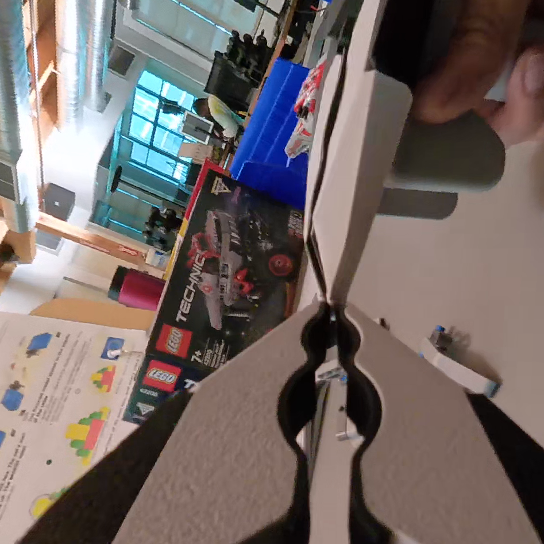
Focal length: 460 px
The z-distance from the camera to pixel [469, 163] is 15.3 centimetres.
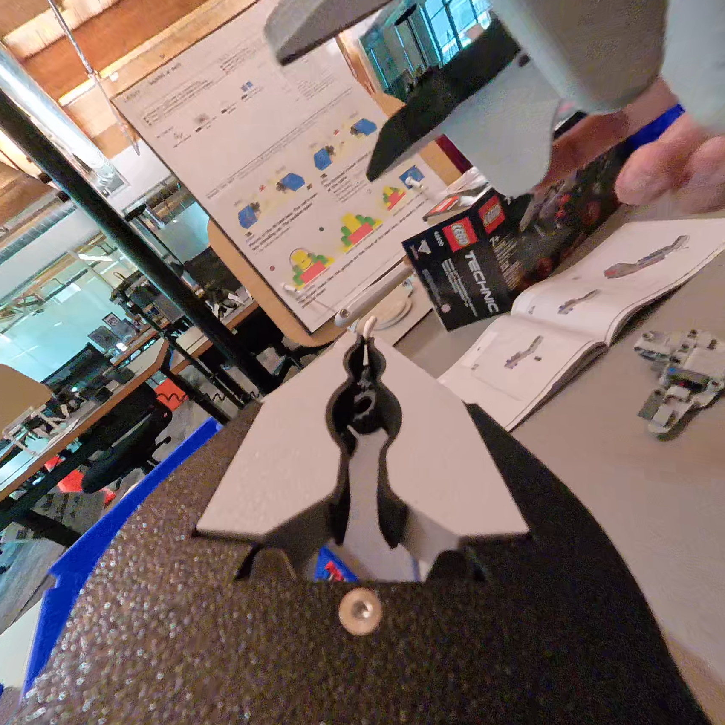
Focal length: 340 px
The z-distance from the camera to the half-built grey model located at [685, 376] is 23.7 centimetres.
